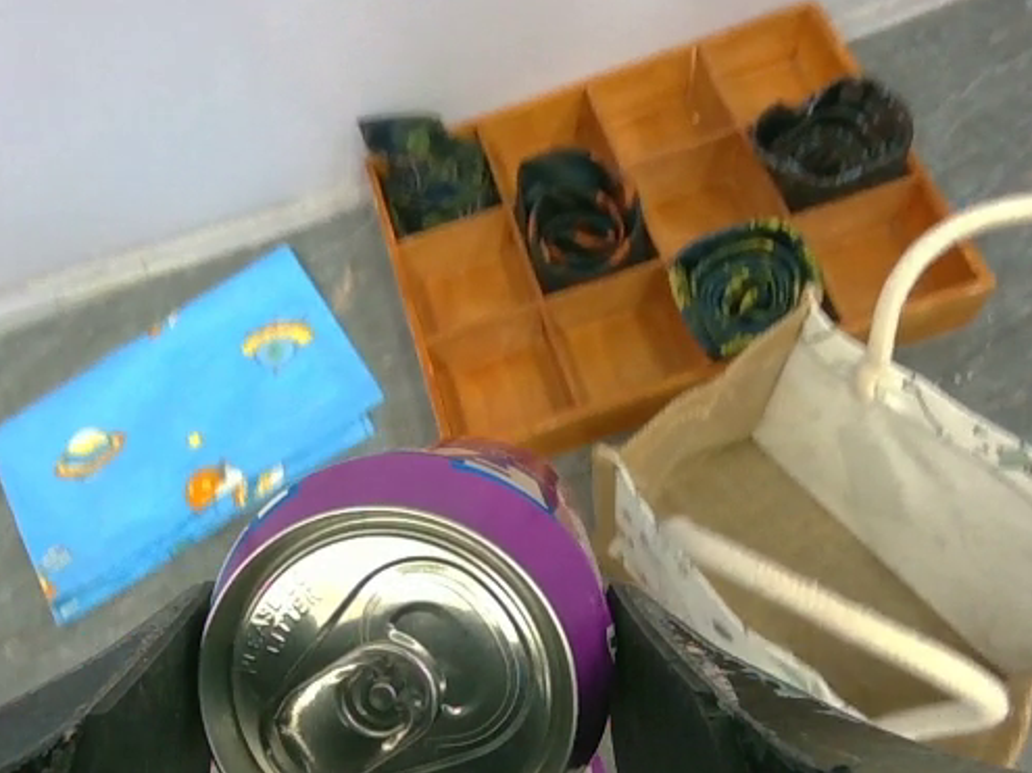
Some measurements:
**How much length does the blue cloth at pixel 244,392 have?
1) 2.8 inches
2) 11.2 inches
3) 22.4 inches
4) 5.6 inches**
2

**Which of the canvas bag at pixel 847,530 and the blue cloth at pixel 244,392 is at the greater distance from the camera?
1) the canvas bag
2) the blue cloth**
2

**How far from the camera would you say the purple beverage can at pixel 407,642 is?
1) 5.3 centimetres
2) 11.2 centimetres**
2

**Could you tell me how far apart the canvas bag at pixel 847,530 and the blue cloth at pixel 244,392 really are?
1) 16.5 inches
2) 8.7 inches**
1

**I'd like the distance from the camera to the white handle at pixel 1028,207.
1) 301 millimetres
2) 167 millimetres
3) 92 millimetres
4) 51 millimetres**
1

